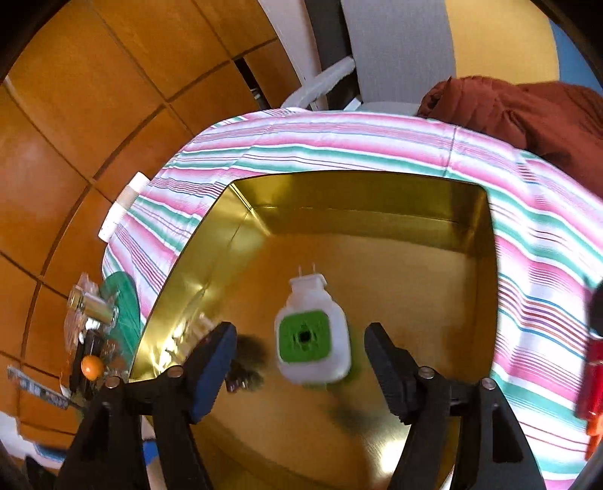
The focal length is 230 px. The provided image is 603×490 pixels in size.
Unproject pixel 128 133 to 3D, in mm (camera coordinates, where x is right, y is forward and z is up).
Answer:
(-577, 527, 434)

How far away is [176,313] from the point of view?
0.228m

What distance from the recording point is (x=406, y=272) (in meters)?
0.178

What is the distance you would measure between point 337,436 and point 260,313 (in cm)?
13.0

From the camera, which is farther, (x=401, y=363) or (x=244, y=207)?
(x=244, y=207)

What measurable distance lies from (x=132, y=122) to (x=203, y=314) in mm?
759

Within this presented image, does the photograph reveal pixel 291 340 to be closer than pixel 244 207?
Yes

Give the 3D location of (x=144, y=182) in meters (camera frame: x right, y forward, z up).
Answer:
(-0.498, 0.585, 0.258)

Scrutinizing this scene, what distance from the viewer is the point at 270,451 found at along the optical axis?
143 millimetres

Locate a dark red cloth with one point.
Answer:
(528,113)

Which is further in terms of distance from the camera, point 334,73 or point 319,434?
point 334,73

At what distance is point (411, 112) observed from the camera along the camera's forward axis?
0.585 metres

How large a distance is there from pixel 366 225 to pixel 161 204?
1.469ft

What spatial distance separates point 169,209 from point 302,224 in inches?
12.84

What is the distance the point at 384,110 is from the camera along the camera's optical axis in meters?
0.636

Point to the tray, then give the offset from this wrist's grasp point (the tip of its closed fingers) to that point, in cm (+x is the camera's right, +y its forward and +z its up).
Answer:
(377, 215), offset (7.5, 8.5, 8.3)

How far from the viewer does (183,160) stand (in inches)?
21.34

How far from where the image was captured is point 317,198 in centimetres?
23.5

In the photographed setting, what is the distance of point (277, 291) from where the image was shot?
8.58 inches
